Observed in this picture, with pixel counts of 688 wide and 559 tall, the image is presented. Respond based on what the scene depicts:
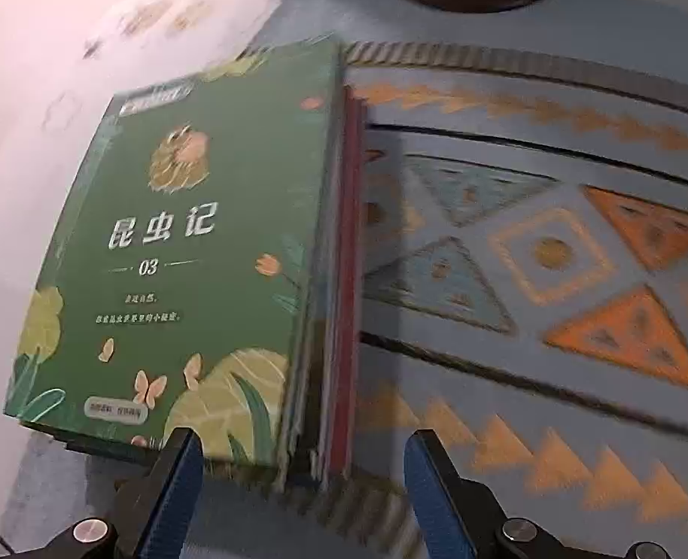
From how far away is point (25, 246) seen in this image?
361 mm

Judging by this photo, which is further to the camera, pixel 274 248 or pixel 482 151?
pixel 482 151

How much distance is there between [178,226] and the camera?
0.20 meters

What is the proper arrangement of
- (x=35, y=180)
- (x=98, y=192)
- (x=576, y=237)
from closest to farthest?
(x=576, y=237) < (x=98, y=192) < (x=35, y=180)

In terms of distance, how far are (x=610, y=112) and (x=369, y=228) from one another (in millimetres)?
162

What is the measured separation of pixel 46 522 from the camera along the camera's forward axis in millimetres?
222

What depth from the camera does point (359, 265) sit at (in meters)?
0.23

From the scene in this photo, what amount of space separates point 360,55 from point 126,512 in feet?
1.05

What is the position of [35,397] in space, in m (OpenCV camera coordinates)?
(-0.151, 0.056, 0.186)

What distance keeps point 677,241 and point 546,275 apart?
0.07m

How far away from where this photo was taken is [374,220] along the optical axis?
0.798 ft

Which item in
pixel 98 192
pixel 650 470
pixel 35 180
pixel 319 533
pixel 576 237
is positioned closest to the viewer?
pixel 650 470

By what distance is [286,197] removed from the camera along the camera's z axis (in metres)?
0.19

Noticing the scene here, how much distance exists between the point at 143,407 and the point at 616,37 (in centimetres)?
36.2

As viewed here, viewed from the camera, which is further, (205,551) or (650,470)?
(205,551)

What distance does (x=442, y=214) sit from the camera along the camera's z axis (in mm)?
232

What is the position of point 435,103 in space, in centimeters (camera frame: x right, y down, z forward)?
(5.7, -10.9, 26.8)

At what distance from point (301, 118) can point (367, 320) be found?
0.331ft

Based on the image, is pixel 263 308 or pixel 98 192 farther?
pixel 98 192

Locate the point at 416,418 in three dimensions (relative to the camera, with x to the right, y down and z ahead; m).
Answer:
(0.032, 0.059, 0.191)

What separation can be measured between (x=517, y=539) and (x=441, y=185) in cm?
19.6

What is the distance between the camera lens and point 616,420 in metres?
0.16

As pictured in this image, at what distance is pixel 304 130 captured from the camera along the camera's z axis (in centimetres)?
20.4
